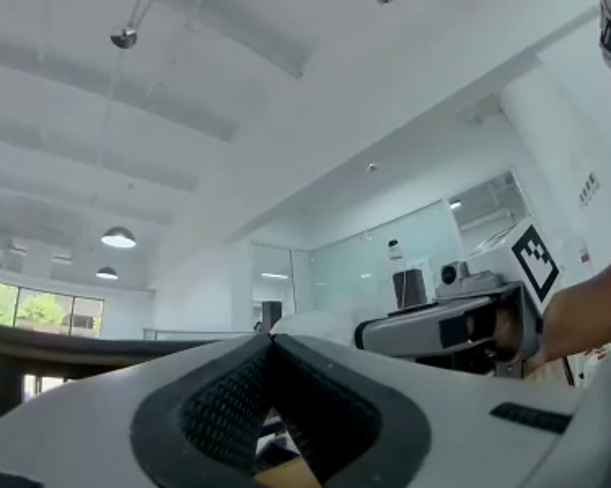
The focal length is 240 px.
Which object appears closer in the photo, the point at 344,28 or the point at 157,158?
the point at 344,28

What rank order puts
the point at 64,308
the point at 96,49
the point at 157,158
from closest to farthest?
1. the point at 96,49
2. the point at 157,158
3. the point at 64,308

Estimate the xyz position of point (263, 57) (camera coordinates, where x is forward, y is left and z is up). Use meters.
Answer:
(2.407, 0.448, 2.208)

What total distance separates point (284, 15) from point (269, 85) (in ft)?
3.472

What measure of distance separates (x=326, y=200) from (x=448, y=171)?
240.6 centimetres

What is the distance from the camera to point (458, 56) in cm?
143.3

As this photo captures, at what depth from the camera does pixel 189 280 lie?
193.10 inches

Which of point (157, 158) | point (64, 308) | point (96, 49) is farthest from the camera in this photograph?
point (64, 308)

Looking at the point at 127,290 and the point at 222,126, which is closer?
the point at 222,126

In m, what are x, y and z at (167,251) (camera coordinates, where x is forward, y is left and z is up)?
(5.839, 3.607, -0.248)

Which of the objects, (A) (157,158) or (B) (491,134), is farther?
(A) (157,158)

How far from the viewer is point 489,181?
10.583 ft

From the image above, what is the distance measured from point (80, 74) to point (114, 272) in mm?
5348

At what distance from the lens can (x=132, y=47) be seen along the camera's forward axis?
2062 millimetres

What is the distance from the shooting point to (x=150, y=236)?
635.0 cm

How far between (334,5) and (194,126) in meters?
2.685

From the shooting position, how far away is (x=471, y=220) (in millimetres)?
4033

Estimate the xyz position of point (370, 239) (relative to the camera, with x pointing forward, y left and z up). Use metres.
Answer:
(4.459, -1.181, 0.065)

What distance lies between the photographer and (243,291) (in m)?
3.971

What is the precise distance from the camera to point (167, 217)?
5.842m

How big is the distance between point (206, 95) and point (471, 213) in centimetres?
484.2

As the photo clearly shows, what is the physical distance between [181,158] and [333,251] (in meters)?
3.549

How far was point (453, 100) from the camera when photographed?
155.5cm
